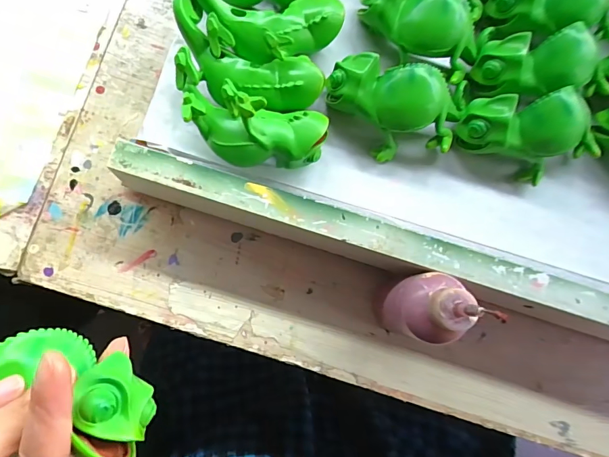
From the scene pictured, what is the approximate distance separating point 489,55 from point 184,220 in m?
0.227

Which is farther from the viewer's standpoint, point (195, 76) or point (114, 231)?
point (114, 231)

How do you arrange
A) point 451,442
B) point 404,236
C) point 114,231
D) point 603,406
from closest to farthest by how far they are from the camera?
1. point 404,236
2. point 114,231
3. point 603,406
4. point 451,442

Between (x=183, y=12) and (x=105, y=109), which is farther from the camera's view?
(x=105, y=109)

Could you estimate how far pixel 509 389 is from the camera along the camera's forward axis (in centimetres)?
28.8

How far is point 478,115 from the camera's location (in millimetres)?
269

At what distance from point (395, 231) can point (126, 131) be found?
0.193 meters

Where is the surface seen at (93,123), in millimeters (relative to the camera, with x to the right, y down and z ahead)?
(-146, -73, 278)

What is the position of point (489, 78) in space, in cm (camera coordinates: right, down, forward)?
(12.1, -10.0, 28.3)

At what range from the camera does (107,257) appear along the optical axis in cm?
26.5

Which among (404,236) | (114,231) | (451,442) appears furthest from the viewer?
(451,442)

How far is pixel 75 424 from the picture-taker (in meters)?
0.142

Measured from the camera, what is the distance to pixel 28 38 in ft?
0.935

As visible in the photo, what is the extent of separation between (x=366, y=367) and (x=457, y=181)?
0.463 ft

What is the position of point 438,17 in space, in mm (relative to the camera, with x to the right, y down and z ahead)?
(83, -131, 265)

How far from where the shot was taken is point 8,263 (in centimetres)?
25.7

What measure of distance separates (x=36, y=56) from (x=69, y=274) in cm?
15.8

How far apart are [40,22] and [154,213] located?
6.51 inches

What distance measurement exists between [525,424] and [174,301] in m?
0.245

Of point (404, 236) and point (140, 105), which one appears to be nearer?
point (404, 236)

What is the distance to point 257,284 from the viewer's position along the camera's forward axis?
27.5 cm

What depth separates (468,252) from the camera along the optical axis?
23.6cm

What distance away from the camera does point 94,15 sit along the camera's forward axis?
0.289 metres
